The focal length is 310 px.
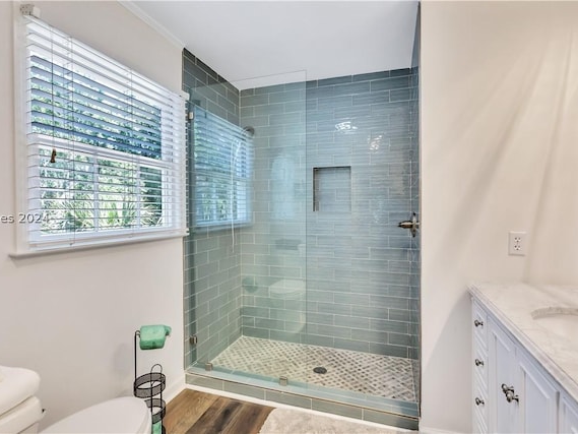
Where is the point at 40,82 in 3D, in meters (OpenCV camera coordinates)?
(-1.12, -0.60, 1.39)

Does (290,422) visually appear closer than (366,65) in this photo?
Yes

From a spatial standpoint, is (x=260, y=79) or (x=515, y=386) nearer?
(x=515, y=386)

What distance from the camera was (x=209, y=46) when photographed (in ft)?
7.60

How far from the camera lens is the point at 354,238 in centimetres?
290

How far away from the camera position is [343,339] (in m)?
2.94

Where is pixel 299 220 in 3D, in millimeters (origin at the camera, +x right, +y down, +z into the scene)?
(82, 25, 2516)

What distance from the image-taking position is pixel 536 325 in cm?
101

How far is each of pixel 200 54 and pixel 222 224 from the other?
1.37 m

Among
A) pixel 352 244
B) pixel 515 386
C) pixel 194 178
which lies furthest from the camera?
pixel 352 244

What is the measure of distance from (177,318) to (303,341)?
1092 millimetres

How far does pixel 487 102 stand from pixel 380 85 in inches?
50.6

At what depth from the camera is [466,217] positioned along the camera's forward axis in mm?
1710

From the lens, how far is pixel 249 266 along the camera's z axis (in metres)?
2.76

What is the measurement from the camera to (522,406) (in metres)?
0.99

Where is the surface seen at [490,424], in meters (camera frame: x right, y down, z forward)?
(0.87, 0.89, 1.35)

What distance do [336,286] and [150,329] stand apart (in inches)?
68.5

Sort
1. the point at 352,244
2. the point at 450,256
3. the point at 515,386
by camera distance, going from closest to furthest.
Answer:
the point at 515,386 < the point at 450,256 < the point at 352,244

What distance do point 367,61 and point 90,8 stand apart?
196 cm

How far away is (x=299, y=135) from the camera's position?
251 centimetres

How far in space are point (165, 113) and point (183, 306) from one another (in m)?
1.43

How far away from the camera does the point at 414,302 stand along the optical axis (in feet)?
8.11

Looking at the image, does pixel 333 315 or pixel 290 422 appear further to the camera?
pixel 333 315
